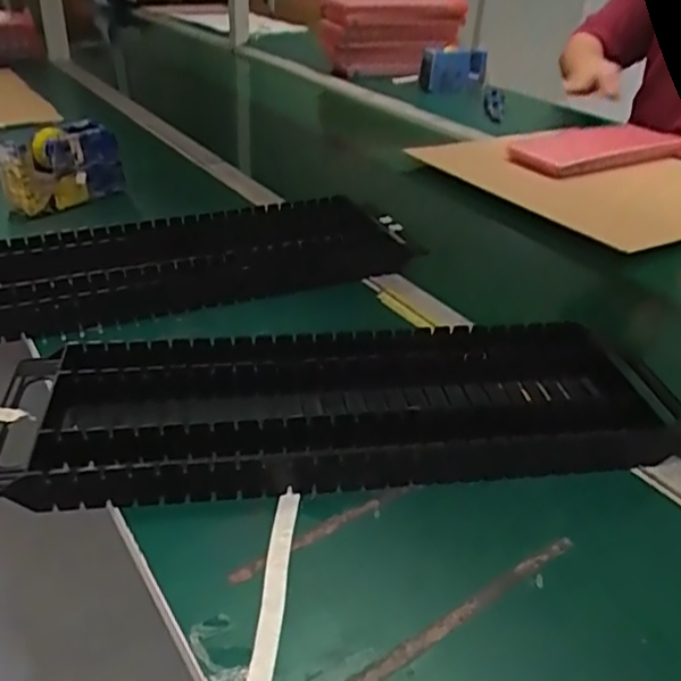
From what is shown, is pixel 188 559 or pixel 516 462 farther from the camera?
pixel 516 462

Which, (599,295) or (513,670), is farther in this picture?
(599,295)

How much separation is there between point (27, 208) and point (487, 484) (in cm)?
57.9

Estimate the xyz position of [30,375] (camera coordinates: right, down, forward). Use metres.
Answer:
(-0.218, 0.025, 0.468)

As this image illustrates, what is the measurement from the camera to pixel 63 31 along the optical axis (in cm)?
120.7

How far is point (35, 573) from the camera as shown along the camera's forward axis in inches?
47.74

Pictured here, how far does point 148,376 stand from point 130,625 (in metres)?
0.928

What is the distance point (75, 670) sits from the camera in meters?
1.208

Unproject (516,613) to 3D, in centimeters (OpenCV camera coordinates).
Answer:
(9.3, 14.4, 35.9)

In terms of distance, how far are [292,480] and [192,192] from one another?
0.549 m

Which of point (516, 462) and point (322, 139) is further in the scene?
point (322, 139)

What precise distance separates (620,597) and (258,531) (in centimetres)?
20.1

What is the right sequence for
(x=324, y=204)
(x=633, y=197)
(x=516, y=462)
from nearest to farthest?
(x=516, y=462) → (x=324, y=204) → (x=633, y=197)

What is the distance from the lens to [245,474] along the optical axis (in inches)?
15.89

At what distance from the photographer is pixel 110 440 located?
416 millimetres

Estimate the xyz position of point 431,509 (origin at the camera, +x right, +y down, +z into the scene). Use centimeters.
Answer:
(5.6, 10.5, 42.1)

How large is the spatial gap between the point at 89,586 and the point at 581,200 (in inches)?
42.54

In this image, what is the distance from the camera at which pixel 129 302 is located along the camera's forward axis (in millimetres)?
561

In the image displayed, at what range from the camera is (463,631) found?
34.9 centimetres

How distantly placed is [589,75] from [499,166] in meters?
0.254

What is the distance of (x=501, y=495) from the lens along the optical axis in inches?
16.93

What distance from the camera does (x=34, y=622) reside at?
1210 millimetres

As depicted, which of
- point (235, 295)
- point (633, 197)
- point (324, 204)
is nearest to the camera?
point (235, 295)
